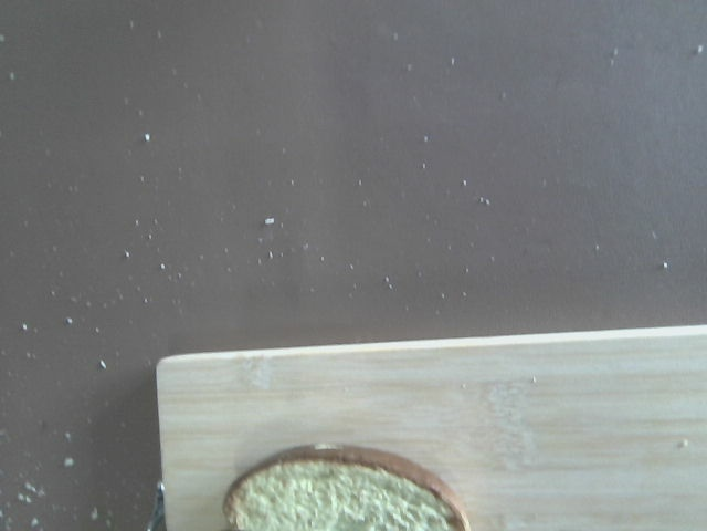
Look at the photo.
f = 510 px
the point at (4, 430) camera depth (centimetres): 29
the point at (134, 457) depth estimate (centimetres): 27
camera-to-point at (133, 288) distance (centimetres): 27
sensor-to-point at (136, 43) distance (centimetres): 27
